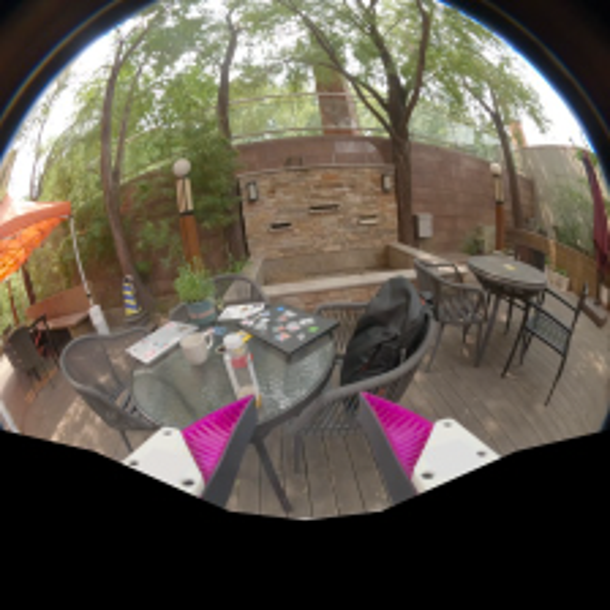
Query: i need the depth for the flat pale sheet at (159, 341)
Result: 34.4 in
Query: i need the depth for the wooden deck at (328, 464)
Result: 40.8 in
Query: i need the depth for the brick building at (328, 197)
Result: 138.8 in
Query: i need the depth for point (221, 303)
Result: 42.9 in
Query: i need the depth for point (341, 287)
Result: 87.5 in
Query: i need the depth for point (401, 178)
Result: 132.7 in
